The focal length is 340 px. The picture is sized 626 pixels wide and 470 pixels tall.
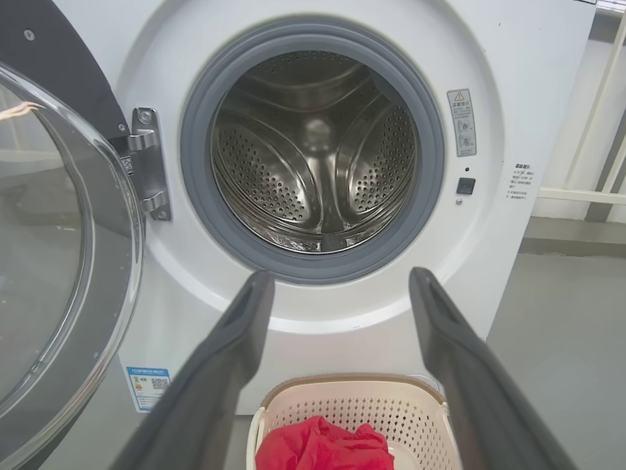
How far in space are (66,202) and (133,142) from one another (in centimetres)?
12.2

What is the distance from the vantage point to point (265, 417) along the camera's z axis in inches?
20.12

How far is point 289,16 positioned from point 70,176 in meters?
0.279

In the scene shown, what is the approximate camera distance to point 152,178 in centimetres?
45.4

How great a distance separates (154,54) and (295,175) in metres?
0.469

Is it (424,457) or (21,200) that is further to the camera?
(424,457)

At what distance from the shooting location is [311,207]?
0.886m

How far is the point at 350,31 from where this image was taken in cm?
38.7

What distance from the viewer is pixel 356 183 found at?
33.28 inches

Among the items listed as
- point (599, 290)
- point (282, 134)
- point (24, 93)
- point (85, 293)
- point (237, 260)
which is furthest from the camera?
point (599, 290)

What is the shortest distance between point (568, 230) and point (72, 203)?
1.778 metres

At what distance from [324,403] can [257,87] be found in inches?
25.59

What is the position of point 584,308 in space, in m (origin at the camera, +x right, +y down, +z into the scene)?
(0.894, 0.242, 1.018)

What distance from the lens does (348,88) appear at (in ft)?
2.390

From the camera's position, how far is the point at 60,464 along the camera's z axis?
56.9 centimetres

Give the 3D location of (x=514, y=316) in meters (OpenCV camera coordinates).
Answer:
(0.619, 0.253, 0.977)

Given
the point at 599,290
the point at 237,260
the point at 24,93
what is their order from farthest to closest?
the point at 599,290
the point at 237,260
the point at 24,93

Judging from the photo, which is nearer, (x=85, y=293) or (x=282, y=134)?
(x=85, y=293)

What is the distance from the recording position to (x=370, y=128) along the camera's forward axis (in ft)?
2.560

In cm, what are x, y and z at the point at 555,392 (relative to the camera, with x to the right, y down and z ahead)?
(56.1, 36.6, 71.4)

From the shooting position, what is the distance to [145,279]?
506 millimetres

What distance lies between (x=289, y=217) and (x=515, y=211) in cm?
55.9

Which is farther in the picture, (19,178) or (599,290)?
(599,290)
